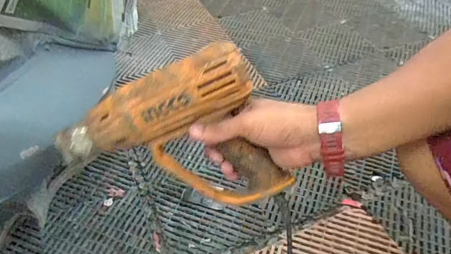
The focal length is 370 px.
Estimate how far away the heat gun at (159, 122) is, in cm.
45.0
